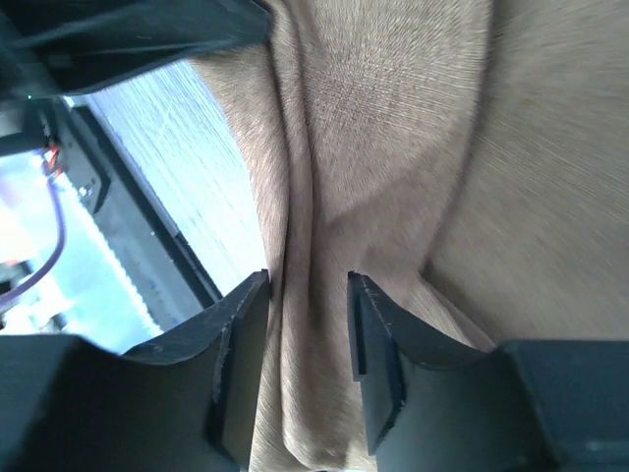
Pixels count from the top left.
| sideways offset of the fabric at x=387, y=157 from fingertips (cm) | right 3.1 |
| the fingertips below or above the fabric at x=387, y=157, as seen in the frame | below |
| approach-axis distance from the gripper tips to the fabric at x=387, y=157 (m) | 0.038 |
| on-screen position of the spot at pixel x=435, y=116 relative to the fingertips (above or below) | above |
